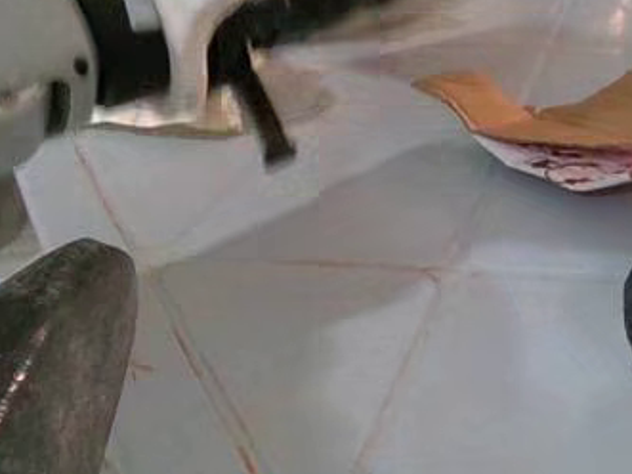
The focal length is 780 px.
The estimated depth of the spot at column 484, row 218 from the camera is 28.8 cm.
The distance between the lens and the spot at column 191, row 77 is 25.8 cm.
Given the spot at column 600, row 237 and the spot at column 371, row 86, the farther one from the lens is the spot at column 371, row 86.
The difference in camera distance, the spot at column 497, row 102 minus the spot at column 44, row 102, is 10.2 cm.
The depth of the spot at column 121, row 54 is 25.0 cm.
